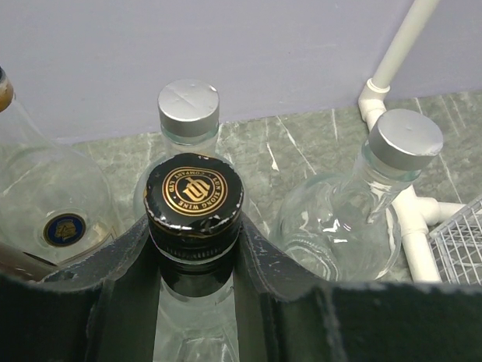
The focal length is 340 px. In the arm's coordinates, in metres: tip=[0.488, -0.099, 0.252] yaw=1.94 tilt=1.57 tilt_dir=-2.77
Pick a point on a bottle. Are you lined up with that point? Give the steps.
Bottle: at (335, 231)
Going straight down, the gripper lands at: (199, 342)
Error right in the picture ≈ 0.095 m
Error up in the picture ≈ 0.040 m
Picture right, in the arm's axes = (cos(yaw), sin(yaw)) = (cos(1.94), sin(1.94)) = (-0.361, 0.933)
Picture up, in the arm's axes = (-sin(yaw), cos(yaw)) = (-0.933, -0.361)
Move = error right · picture right + error up · picture up = 0.095 · (-0.361, 0.933) + 0.040 · (-0.933, -0.361) = (-0.072, 0.074) m
Target = tip + move = (0.488, -0.099) + (-0.072, 0.074) = (0.416, -0.025) m
Distance to move = √((-0.072)² + 0.074²) = 0.103 m
Lined up (within 0.02 m)? 0.103 ≥ 0.02, so no
